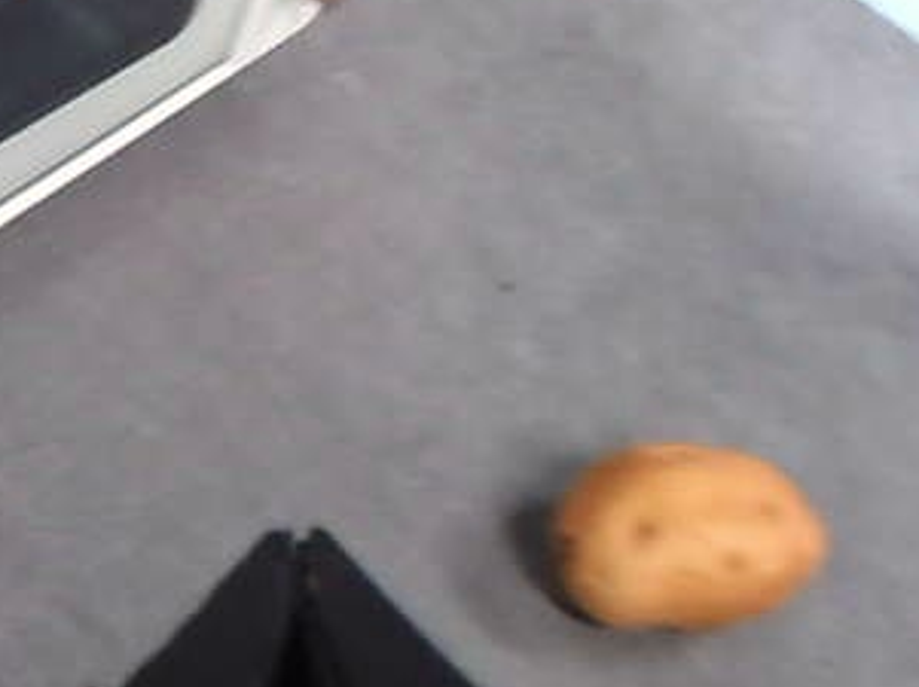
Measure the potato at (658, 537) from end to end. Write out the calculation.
True size ~ 9.5 cm
Edges: (548, 537), (828, 537)
Size in pixels = 828 - 548 = 280 px
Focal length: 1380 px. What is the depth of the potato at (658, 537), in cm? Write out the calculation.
Distance from the camera = focal length * true size / size in pixels = 1380 * 9.5 / 280 = 46.8 cm
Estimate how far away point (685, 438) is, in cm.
55.0
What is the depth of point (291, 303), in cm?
52.9
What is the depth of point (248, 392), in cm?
49.8
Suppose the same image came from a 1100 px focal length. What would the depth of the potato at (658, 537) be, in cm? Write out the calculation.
Distance from the camera = focal length * true size / size in pixels = 1100 * 9.5 / 280 = 37.3 cm
